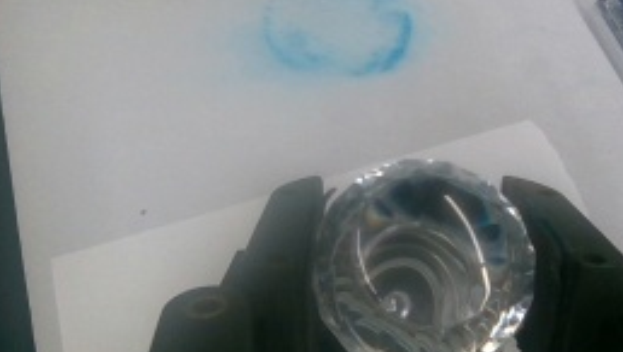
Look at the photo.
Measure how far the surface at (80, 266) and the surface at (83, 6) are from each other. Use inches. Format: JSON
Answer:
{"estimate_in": 3.5}
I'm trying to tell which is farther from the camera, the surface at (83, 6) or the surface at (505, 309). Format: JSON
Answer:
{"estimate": "surface at (83, 6)"}
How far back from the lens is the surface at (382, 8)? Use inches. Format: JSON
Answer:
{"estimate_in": 7.0}
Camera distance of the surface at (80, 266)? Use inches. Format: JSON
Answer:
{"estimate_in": 5.8}
